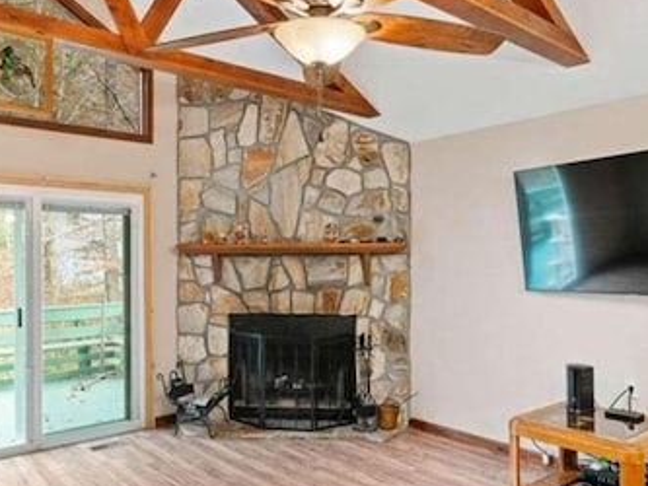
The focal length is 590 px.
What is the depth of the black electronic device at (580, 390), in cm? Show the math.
Edges: (580, 363), (580, 416)
Physical size ~ 30.3 cm
Size in pixels = 416 - 363 = 53 px
Depth = focal length * physical size / size in pixels = 590 * 30.3 / 53 = 337.3 cm
